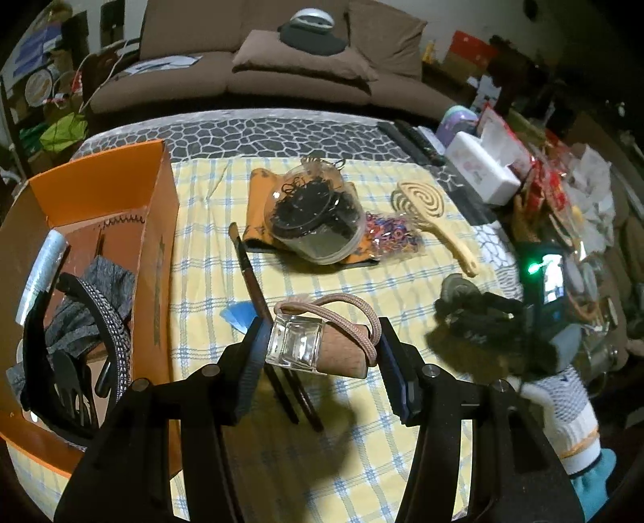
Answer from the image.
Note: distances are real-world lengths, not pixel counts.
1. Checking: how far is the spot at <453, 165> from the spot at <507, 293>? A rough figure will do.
Approx. 31 cm.
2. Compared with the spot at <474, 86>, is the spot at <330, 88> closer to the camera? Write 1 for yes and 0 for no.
1
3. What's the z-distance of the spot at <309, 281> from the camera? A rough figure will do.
Approx. 26 cm.
